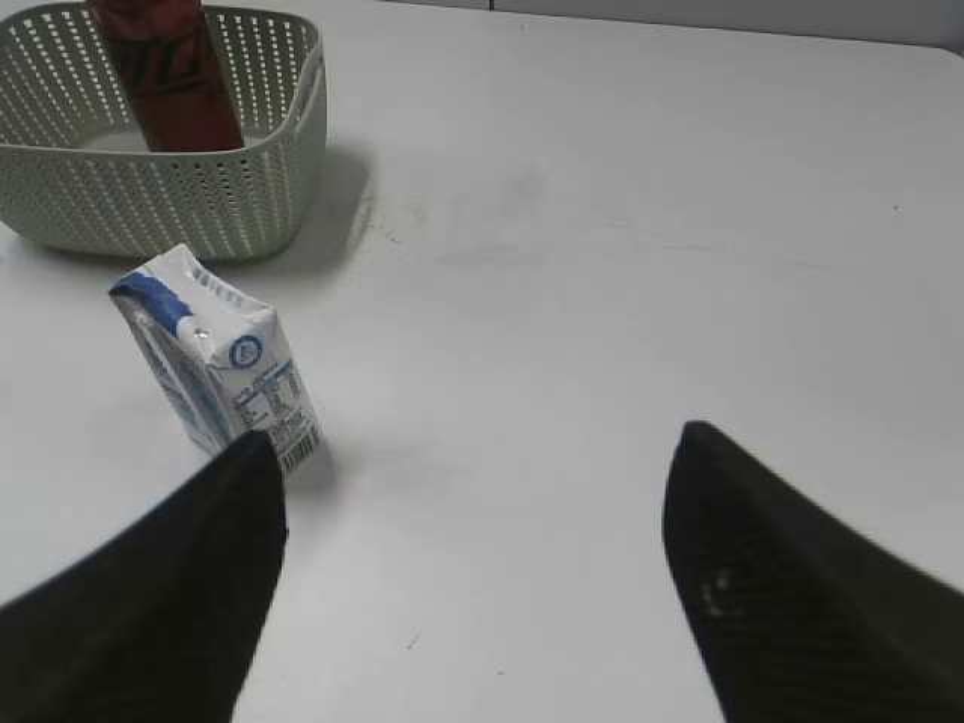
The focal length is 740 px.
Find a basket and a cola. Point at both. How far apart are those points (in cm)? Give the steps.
Basket: at (183, 204), depth ≈ 38.7 cm
Cola: at (173, 83), depth ≈ 40.2 cm
Offset across the image ≈ 6.8 cm
Depth offset = 40.2 - 38.7 = 1.5 cm
Distance = sqrt(offset across the image^2 + depth offset^2) = sqrt(6.8^2 + 1.5^2) = 7.0 cm
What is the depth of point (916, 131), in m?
0.515
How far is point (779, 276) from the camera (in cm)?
43.1
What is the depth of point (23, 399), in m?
0.391
